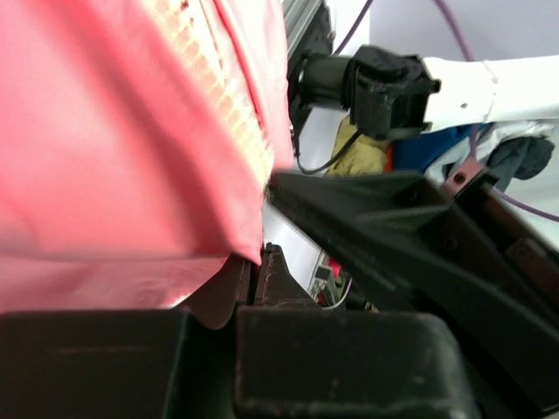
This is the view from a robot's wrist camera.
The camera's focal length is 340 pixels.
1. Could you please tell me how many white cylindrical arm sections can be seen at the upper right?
There is one white cylindrical arm section at the upper right.
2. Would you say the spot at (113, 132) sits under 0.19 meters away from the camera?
yes
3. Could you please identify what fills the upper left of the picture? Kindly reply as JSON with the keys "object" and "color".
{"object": "fabric", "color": "pink"}
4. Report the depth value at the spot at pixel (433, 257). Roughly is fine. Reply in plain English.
0.12 meters, roughly.
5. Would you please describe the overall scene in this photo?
A black gripper is at a piece of pink fabric that has a pale yellow, textured band along it. Behind it, part of another robot arm with a white section and black joints is visible, along with some cables. Yellow, blue and dark items that look like fabric lie in the background against a pale surface.
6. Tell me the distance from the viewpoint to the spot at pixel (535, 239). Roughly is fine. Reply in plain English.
About 0.13 meters from the camera.
